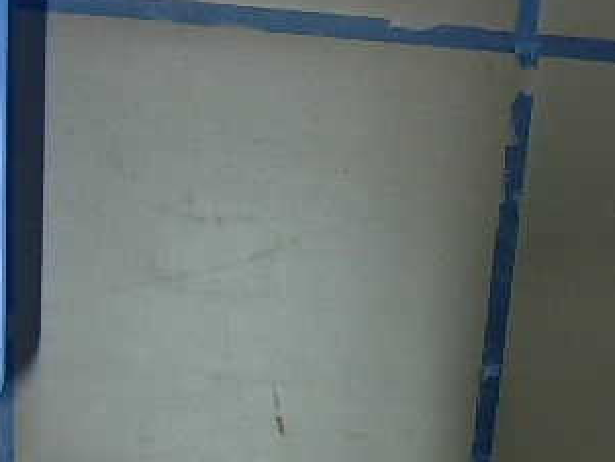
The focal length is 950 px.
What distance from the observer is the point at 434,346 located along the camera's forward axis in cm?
45.3

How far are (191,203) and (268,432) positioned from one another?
4.67 inches

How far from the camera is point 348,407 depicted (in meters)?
0.46

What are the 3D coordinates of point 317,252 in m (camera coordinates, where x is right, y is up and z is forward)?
(0.005, -0.010, 0.452)

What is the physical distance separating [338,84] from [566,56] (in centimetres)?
10.5

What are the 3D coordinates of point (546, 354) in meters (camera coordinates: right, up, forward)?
(0.116, -0.060, 0.447)

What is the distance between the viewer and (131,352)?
0.47 m

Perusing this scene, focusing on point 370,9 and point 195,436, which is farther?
point 195,436

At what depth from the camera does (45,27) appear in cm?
45.1

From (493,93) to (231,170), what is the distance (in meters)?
0.13

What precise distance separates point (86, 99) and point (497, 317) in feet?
0.71

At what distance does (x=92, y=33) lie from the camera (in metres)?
0.45

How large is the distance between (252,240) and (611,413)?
19.5 cm

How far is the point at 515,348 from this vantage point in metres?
0.45

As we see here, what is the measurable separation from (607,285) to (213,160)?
0.641ft

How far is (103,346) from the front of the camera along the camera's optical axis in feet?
1.54

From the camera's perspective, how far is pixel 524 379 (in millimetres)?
450

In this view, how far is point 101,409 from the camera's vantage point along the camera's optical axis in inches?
18.72

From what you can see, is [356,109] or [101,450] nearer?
[356,109]

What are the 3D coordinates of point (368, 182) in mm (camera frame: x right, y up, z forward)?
(29, 22, 445)
